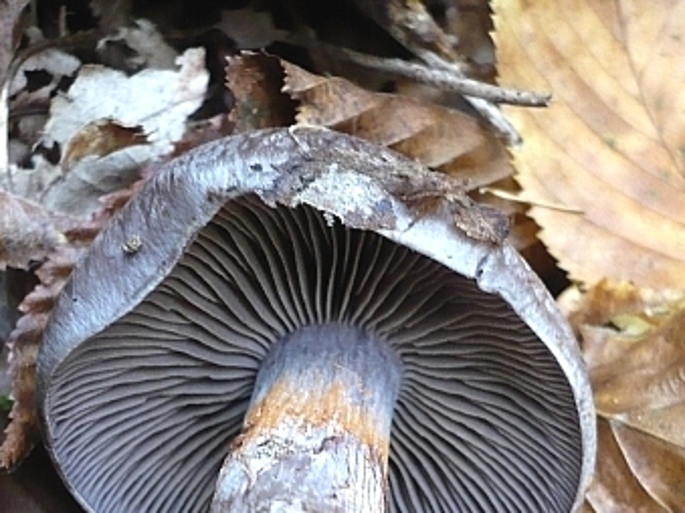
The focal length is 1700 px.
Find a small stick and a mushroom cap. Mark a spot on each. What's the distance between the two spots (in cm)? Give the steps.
Small stick: pixel (443, 77), depth: about 22.3 cm
Mushroom cap: pixel (310, 269), depth: about 19.1 cm
Offset across the image: about 3.4 cm
Depth offset = 22.3 - 19.1 = 3.2 cm
Total distance = sqrt(offset across the image^2 + depth offset^2) = sqrt(3.4^2 + 3.2^2) = 4.7 cm
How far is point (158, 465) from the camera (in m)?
0.215
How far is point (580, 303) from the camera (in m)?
0.220
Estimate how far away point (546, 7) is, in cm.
22.5
